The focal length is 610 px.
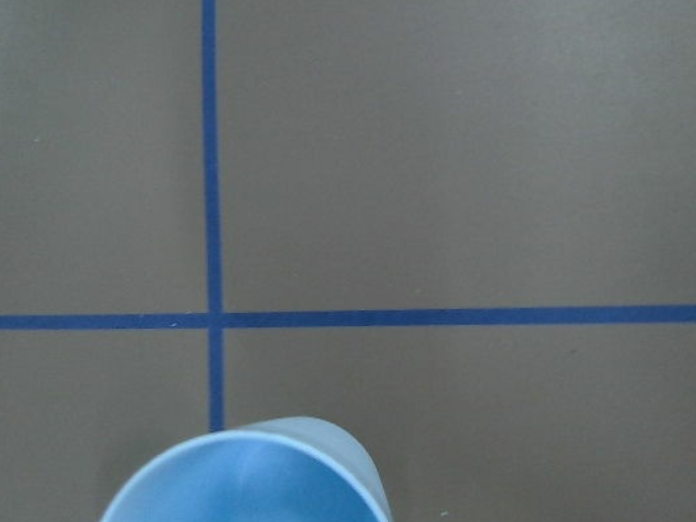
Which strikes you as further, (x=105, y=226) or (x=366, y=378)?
(x=105, y=226)

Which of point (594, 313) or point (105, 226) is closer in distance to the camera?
point (594, 313)

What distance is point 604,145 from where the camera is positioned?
13.70 inches

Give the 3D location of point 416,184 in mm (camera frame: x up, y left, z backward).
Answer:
(46, -41, -361)

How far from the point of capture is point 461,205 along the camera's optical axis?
35.7 centimetres

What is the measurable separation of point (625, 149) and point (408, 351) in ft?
0.560

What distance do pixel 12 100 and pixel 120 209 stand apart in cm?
10.8

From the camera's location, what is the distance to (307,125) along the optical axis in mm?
371

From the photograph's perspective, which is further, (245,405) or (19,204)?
(19,204)

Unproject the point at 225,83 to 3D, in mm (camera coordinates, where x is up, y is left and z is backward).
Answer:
(112, 77, -378)

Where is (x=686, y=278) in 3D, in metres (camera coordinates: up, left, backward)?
(-0.009, -0.189, -0.340)

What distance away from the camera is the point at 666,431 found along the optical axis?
33.8 cm

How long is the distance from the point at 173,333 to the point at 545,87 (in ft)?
0.880

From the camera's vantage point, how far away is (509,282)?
1.154 ft

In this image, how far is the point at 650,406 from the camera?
0.340 metres

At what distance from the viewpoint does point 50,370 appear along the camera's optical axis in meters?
0.384

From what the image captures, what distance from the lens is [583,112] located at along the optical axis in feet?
1.149

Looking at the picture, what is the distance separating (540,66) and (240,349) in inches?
9.67

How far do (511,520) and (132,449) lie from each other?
22.8cm

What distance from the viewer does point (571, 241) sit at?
0.348 meters

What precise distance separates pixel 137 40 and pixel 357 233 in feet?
0.627
